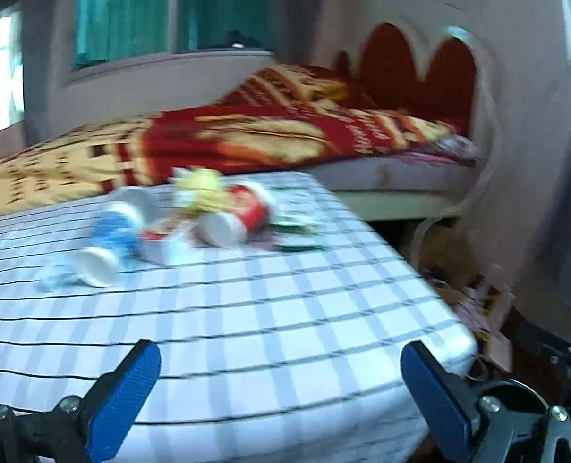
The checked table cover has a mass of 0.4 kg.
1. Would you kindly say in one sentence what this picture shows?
It shows a gripper's view of a checked table with cups and other small items on it, in a room with a bed behind.
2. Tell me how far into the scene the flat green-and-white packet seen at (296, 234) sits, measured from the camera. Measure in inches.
13.0
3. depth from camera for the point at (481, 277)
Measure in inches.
36.4
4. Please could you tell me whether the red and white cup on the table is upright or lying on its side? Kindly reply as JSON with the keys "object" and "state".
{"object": "red and white cup", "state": "lying on its side"}
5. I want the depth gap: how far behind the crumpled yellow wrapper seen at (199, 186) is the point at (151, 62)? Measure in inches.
51.8
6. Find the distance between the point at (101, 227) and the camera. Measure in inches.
10.7
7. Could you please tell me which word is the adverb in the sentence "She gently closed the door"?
Gently
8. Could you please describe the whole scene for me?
A table with a white and blue checked cover stands in the foreground, holding a group of small items such as cups and a crumpled yellow item. Behind it is a bed with a red and gold patterned cover and a reddish-brown headboard, near a window with teal curtains. Two gripper fingers show at the bottom corners of the view.
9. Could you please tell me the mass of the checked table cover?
0.4 kg
